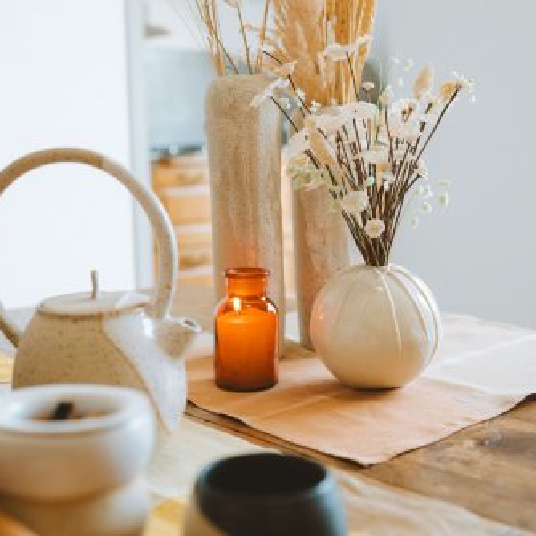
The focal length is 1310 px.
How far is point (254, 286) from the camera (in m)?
1.23
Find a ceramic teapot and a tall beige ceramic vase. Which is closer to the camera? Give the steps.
Ceramic teapot: at (95, 312), depth ≈ 96.1 cm
Tall beige ceramic vase: at (244, 182), depth ≈ 133.3 cm
Compare the depths: 96.1 < 133.3
Closer: ceramic teapot
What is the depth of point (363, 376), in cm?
119.2
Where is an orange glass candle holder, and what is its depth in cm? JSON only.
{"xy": [246, 332], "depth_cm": 122.9}
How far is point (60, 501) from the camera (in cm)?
74.5
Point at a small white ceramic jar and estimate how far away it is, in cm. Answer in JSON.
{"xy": [73, 472], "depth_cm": 73.7}
